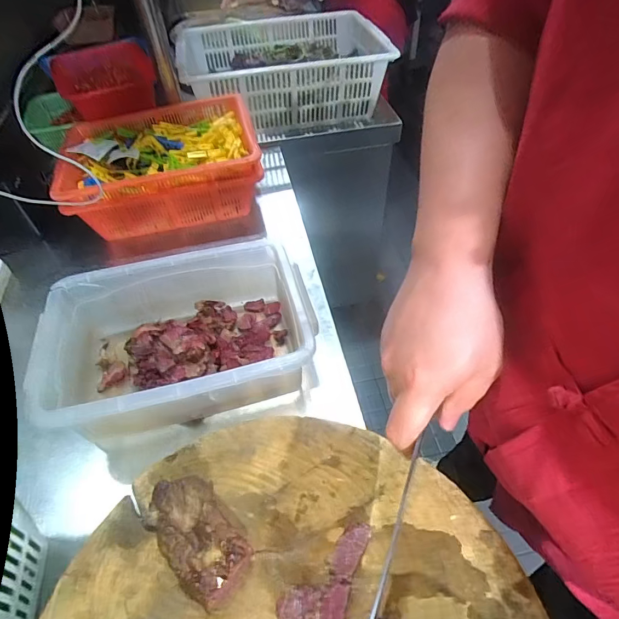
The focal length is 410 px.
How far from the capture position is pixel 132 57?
1.100 m

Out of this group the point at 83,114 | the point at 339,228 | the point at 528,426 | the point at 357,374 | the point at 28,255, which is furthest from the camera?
the point at 339,228

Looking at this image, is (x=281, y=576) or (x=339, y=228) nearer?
(x=281, y=576)

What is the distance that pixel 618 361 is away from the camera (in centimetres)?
21.1

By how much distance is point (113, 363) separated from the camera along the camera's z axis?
593mm

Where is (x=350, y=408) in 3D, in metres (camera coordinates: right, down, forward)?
(0.063, 0.152, 0.632)

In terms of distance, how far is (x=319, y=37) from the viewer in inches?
47.08

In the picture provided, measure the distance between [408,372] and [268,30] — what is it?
1.273 metres

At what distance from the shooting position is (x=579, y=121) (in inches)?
8.02

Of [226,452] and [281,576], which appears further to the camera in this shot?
[226,452]

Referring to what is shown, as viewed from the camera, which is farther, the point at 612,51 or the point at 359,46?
the point at 359,46

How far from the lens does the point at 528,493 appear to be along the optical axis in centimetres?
27.3

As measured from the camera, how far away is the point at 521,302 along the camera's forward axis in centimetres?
27.4

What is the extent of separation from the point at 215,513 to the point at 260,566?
61 mm

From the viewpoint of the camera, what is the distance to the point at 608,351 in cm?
21.4

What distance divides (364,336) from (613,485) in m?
1.348

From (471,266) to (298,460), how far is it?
260mm

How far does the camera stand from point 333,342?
66.0cm

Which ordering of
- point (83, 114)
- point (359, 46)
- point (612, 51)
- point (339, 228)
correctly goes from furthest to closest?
1. point (339, 228)
2. point (359, 46)
3. point (83, 114)
4. point (612, 51)

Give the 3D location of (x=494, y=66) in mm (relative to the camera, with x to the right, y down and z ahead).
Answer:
(128, -169, 288)

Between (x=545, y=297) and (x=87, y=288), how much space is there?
55.9 centimetres

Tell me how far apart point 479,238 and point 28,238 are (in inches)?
34.27

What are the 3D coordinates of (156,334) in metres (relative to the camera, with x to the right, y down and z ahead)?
(-0.229, 0.038, 0.621)
